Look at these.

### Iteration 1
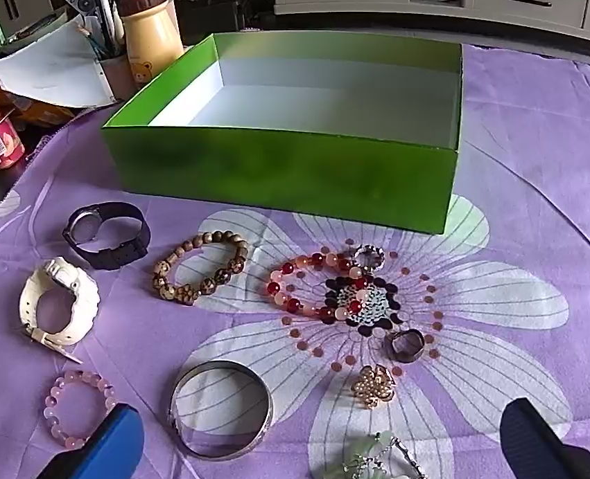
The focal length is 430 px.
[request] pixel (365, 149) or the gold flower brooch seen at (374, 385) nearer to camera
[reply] The gold flower brooch seen at (374, 385) is the nearer one.
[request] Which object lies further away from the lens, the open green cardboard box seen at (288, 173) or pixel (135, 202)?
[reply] pixel (135, 202)

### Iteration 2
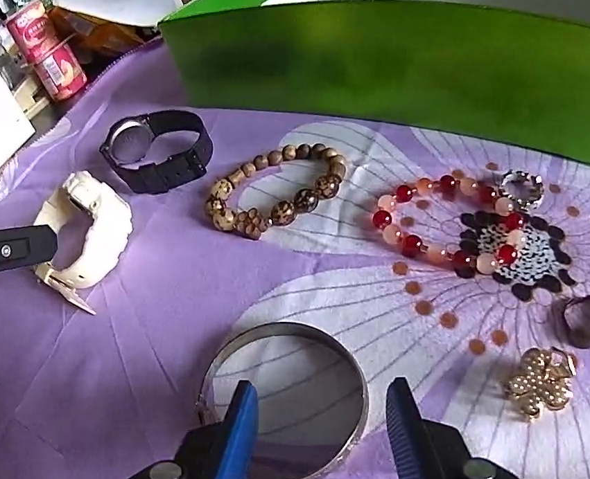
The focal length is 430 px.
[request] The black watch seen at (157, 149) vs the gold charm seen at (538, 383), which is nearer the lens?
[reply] The gold charm, I think.
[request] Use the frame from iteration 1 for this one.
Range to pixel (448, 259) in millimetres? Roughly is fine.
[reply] 279 millimeters or so.
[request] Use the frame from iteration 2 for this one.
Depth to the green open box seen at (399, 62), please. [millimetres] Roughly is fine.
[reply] 194 millimeters from the camera.
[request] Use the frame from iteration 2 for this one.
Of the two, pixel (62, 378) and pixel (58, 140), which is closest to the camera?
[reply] That would be pixel (62, 378).
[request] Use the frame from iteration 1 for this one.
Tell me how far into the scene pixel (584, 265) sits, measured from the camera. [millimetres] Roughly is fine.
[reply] Roughly 260 millimeters from the viewpoint.
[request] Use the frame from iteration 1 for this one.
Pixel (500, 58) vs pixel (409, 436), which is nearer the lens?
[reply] The nearer one is pixel (409, 436).
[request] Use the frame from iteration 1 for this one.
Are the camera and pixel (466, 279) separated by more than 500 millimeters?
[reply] no
